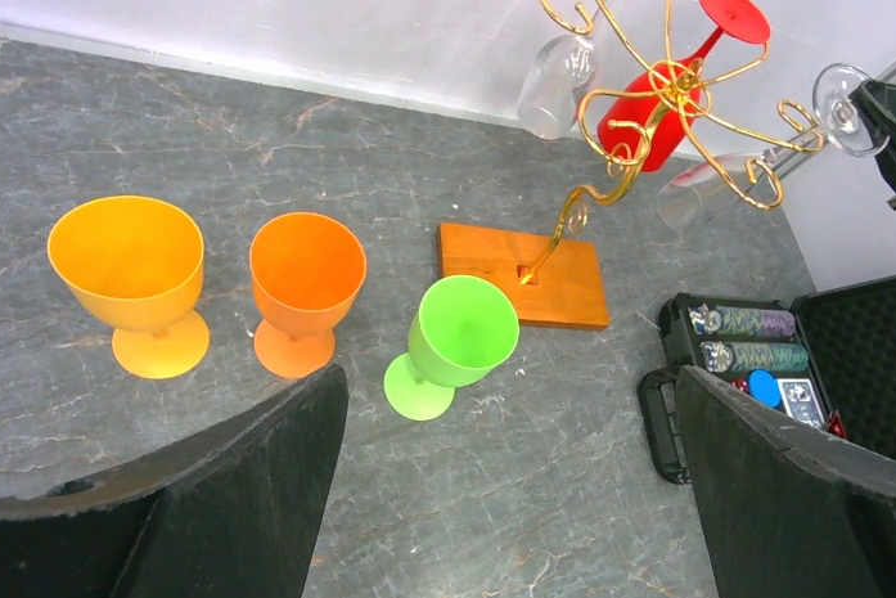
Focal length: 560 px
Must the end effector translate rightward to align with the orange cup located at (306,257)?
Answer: no
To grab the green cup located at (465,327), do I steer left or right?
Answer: left
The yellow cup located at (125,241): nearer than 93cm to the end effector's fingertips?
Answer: yes
